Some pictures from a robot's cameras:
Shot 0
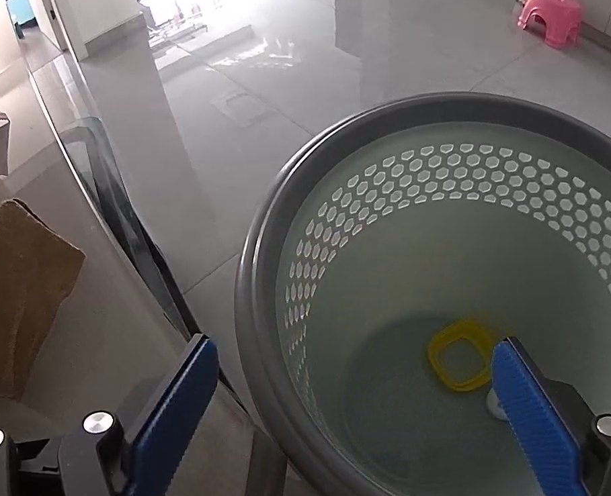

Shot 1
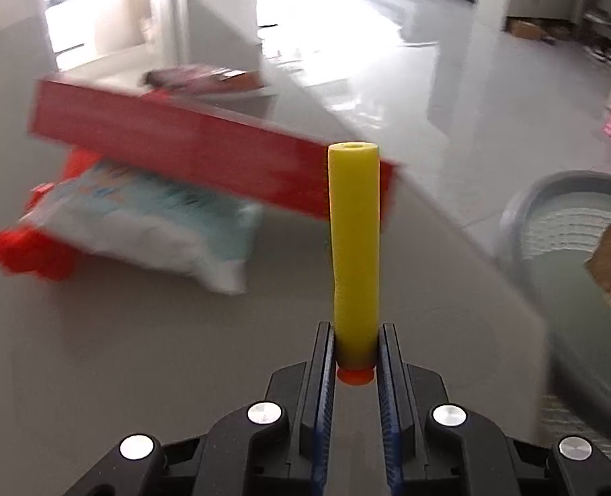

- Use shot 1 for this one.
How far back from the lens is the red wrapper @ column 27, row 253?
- 16.9 cm
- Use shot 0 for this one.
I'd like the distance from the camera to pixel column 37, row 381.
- 13.5 cm
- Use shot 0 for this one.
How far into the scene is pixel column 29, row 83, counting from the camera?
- 27.5 cm
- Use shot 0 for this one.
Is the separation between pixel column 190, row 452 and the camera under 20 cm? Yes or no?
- Yes
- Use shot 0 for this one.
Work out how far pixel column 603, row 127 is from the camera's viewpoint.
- 123.9 cm
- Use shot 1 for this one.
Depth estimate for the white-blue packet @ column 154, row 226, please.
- 17.6 cm
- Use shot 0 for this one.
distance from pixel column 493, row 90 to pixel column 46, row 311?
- 162.7 cm
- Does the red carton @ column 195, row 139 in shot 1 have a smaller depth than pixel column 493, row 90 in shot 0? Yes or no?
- Yes
